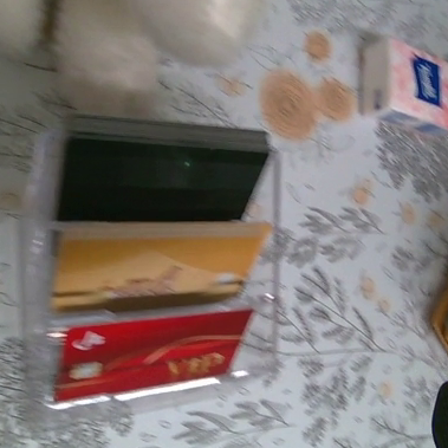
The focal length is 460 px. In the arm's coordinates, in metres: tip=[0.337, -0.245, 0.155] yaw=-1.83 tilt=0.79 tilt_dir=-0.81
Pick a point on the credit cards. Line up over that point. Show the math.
Credit cards: pixel (143, 354)
Spot straight below the gripper: (85, 367)
Gap right in the image ≈ 0.024 m
Gap up in the image ≈ 0.004 m
Image right, in the arm's axes = (cos(yaw), sin(yaw)) = (cos(-1.83), sin(-1.83)) = (-0.256, -0.967)
Image up, in the arm's axes = (-sin(yaw), cos(yaw)) = (0.967, -0.256)
Move = gap right × image right + gap up × image up = 0.024 × (-0.256, -0.967) + 0.004 × (0.967, -0.256) = (-0.002, -0.024) m
New position = tip + move = (0.337, -0.245) + (-0.002, -0.024) = (0.335, -0.269) m
Distance to move = √((-0.002)² + (-0.024)²) = 0.024 m
Lined up to begin with (within 0.02 m)? 0.024 ≥ 0.02, so no
